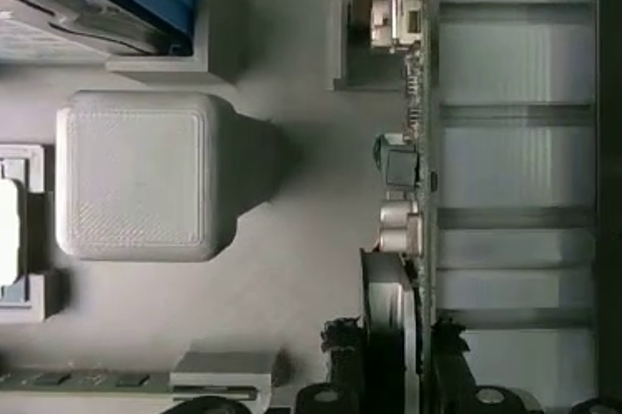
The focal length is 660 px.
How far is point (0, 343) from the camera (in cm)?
25.0
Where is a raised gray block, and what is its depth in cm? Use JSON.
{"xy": [142, 173], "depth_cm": 10.8}
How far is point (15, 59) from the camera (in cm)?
22.5
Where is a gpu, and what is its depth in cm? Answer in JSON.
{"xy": [394, 381], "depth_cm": 13.8}
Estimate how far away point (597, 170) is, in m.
0.24
